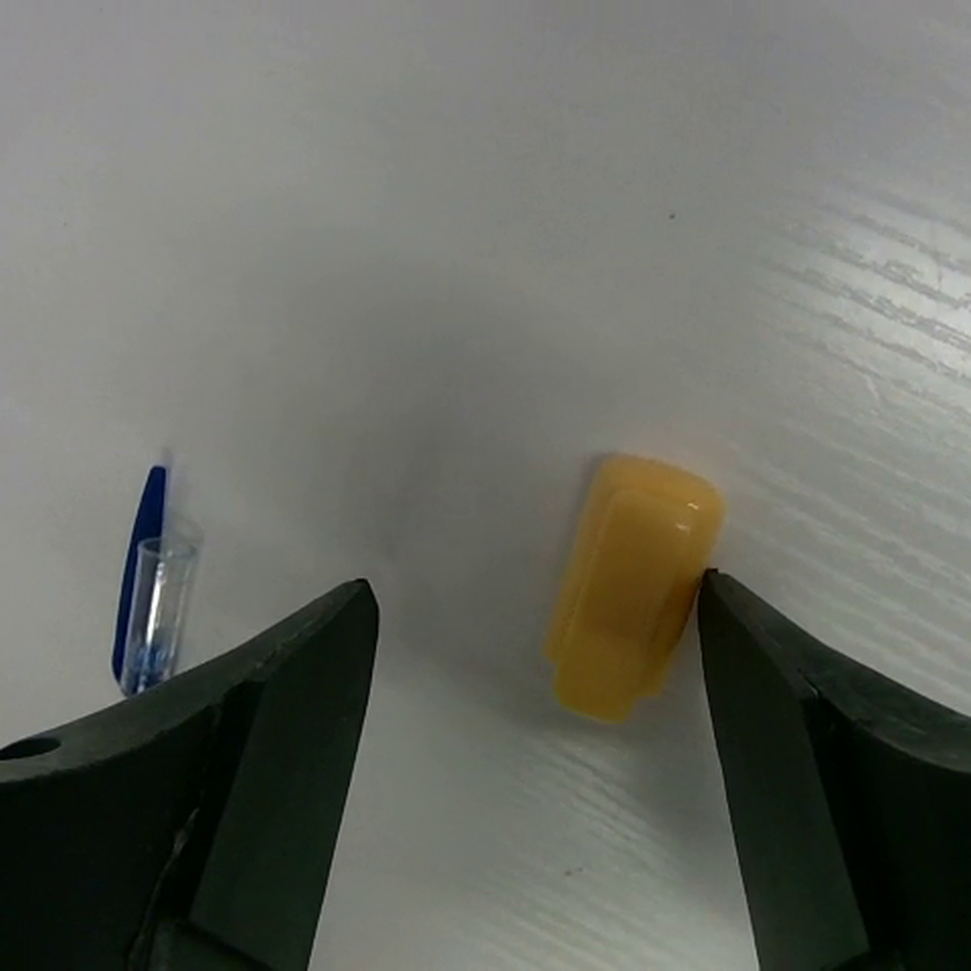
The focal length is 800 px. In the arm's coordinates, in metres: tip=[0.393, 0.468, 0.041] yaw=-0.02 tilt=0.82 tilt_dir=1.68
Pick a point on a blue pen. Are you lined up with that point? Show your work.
Blue pen: pixel (148, 524)
Spot straight below the gripper: (540, 590)
Offset right in the image ≈ -0.082 m
Offset up in the image ≈ 0.013 m
Image right, in the arm's axes = (cos(yaw), sin(yaw)) = (cos(-0.02), sin(-0.02)) = (1.000, -0.020)
Image up, in the arm's axes = (-sin(yaw), cos(yaw)) = (0.020, 1.000)
Move = offset right * image right + offset up * image up = -0.082 * (1.000, -0.020) + 0.013 * (0.020, 1.000) = (-0.082, 0.015) m
Goal = tip + move = (0.393, 0.468) + (-0.082, 0.015) = (0.311, 0.483) m
Length of the move = sqrt((-0.082)^2 + 0.015^2) = 0.083 m
Lined up (within 0.02 m)? 0.083 >= 0.02, so no
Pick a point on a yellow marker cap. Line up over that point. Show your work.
Yellow marker cap: pixel (652, 516)
Spot straight below the gripper: (540, 590)
Offset right in the image ≈ 0.022 m
Offset up in the image ≈ 0.015 m
Image right, in the arm's axes = (cos(yaw), sin(yaw)) = (cos(-0.02), sin(-0.02)) = (1.000, -0.020)
Image up, in the arm's axes = (-sin(yaw), cos(yaw)) = (0.020, 1.000)
Move = offset right * image right + offset up * image up = 0.022 * (1.000, -0.020) + 0.015 * (0.020, 1.000) = (0.022, 0.015) m
Goal = tip + move = (0.393, 0.468) + (0.022, 0.015) = (0.415, 0.483) m
Length of the move = sqrt(0.022^2 + 0.015^2) = 0.027 m
Lined up already (within 0.02 m)? 0.027 >= 0.02, so no
